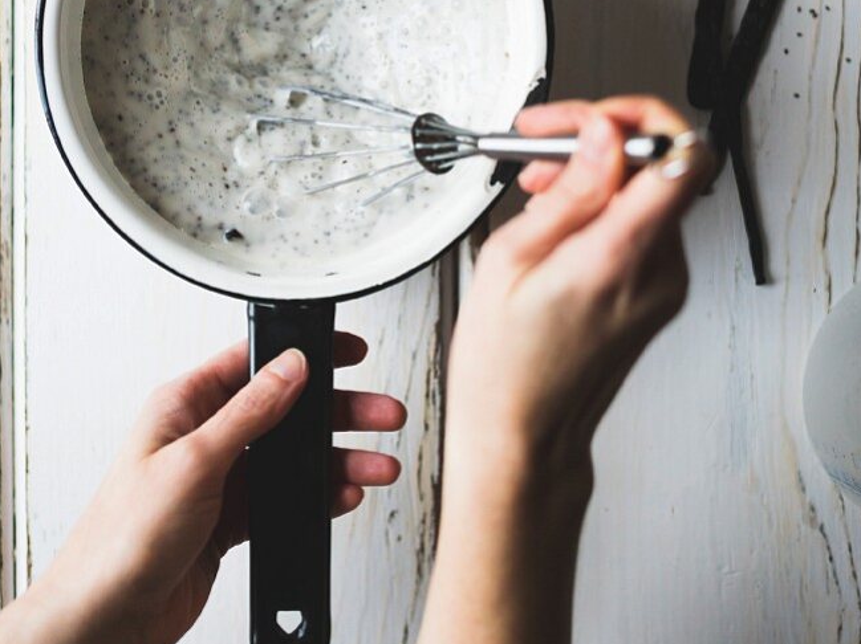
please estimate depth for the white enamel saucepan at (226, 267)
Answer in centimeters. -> Approximately 57.1 cm
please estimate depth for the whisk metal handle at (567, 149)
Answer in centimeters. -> Approximately 49.3 cm
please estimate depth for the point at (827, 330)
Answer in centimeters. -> Approximately 64.1 cm
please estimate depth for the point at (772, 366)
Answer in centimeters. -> Approximately 64.9 cm
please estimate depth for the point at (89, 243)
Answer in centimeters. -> Approximately 64.1 cm
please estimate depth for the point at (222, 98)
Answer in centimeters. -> Approximately 60.4 cm
